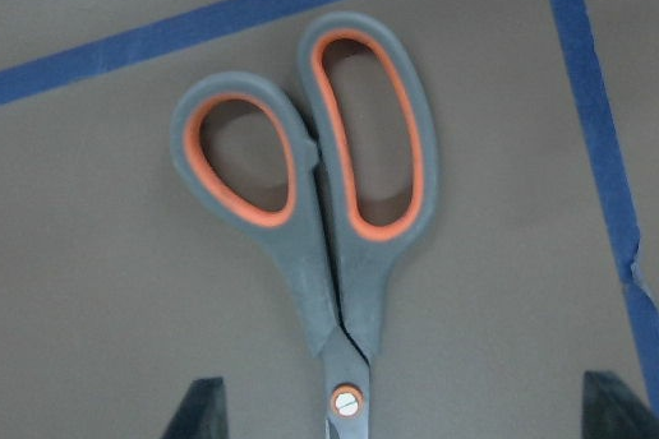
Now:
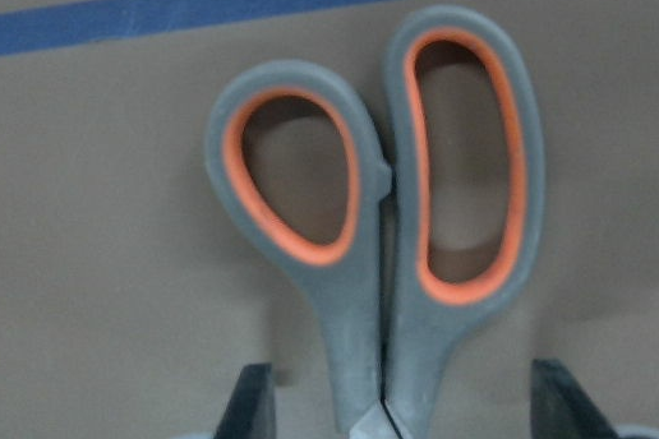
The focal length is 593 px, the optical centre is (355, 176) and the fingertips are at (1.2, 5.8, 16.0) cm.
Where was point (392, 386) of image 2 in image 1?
[347, 312]
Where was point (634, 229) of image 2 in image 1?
[514, 161]
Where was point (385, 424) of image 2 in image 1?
[347, 343]
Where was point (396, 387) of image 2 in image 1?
[349, 312]
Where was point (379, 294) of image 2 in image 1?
[325, 242]
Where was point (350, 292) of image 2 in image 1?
[300, 244]
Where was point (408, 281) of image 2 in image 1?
[343, 228]
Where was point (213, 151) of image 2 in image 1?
[178, 151]
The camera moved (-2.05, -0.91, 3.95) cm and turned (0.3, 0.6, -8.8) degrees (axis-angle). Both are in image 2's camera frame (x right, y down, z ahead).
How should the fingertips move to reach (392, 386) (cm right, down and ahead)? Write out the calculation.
Match in image 1: (347, 312)
Lens distortion: small
With the camera's turn undone = (347, 312) rotated by (-0.3, -0.6, 8.8) degrees = (320, 312)
Parallax in y = 312 - 386 = -74 px
Pixels from centre = 312 - 176 = 136 px
Depth = (focal length × move down - pixels from centre × move ahead) / parallax = (593 × (-0.91) - 136 × 3.95) / (-74) = (-539.63 - 537.2) / (-74) = -1076.83 / (-74) = 14.6 cm
Right of the camera = (x - centre x) × depth / focal length = (392 - 355) × 14.6 / 593 = 0.9 cm
Down from the camera = (y - centre y) × depth / focal length = (386 - 176) × 14.6 / 593 = 5.2 cm
From the fingertips = (right, down, depth) - fingertips = (0.9, 5.2, 14.6) - (1.2, 5.8, 16.0) = (-0.3, -0.6, -1.4) cm
Would the fingertips close on that exact spot? yes
